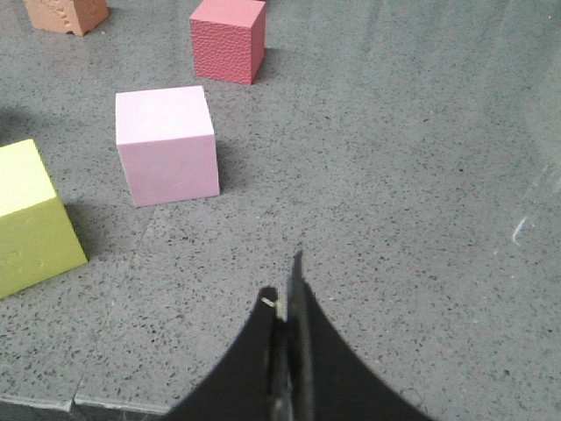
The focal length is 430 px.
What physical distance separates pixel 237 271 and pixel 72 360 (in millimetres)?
105

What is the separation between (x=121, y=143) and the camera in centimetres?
27.6

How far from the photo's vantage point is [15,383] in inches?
9.02

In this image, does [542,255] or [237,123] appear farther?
[237,123]

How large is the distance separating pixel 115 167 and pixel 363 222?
0.200 metres

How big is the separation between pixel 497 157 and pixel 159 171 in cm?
28.6

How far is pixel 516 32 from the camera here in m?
0.562

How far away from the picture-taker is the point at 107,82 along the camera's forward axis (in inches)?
17.05

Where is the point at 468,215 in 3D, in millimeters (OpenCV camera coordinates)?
(145, 11, 330)

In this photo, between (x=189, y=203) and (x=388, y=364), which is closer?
(x=388, y=364)

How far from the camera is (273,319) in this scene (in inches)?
3.71

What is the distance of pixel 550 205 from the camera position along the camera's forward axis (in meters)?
0.341

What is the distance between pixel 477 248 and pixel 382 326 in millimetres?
100

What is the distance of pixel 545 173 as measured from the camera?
36.8 cm

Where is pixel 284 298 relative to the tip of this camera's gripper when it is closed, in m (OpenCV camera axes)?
(0.001, 0.019, 0.108)

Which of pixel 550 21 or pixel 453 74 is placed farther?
pixel 550 21

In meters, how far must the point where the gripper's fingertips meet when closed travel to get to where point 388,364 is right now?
0.155

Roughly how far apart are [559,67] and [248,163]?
0.396 m

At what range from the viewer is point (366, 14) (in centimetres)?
57.9

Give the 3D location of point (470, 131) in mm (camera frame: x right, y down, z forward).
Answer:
(180, -64, 405)

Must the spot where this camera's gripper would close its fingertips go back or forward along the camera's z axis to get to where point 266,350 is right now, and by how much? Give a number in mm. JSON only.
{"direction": "back", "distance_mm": 34}

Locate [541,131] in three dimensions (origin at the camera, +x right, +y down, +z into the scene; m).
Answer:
(0.249, -0.065, 0.411)

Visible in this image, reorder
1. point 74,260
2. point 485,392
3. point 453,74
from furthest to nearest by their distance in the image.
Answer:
point 453,74 → point 74,260 → point 485,392

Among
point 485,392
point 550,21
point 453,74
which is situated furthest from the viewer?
point 550,21

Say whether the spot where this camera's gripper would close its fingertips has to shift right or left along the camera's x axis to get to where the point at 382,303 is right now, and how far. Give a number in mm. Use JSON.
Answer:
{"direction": "right", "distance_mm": 63}

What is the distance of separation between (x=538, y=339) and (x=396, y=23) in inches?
17.13

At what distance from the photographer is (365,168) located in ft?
1.186
